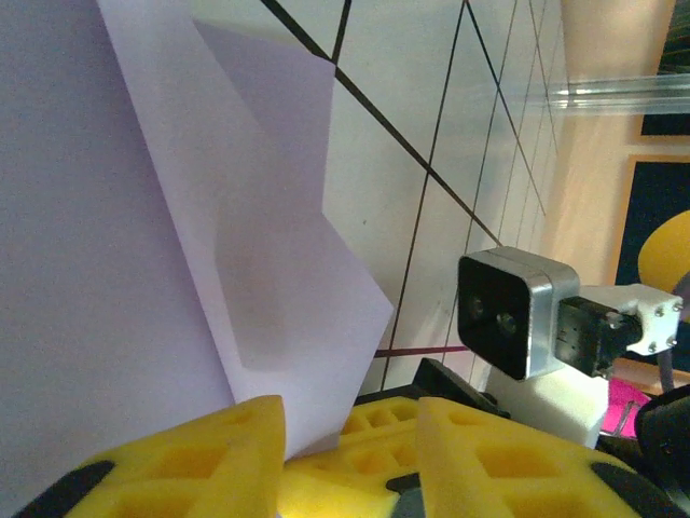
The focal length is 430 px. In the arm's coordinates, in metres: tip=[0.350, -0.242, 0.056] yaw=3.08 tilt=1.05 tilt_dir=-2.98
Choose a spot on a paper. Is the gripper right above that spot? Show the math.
Paper: pixel (233, 107)
Going straight down, the gripper lands at: (204, 363)
Offset right in the picture ~ 0.015 m
Offset up in the picture ~ 0.067 m
Picture right, in the arm's axes = (cos(yaw), sin(yaw)) = (cos(3.08), sin(3.08)) = (-0.998, 0.062)
Picture up, in the arm's axes = (-sin(yaw), cos(yaw)) = (-0.062, -0.998)
Move = offset right * picture right + offset up * picture up = 0.015 * (-0.998, 0.062) + 0.067 * (-0.062, -0.998) = (-0.019, -0.066) m
New position = tip + move = (0.350, -0.242) + (-0.019, -0.066) = (0.331, -0.308) m
Length of the move = sqrt((-0.019)**2 + (-0.066)**2) = 0.069 m
Lined up (within 0.02 m)? 0.069 >= 0.02, so no
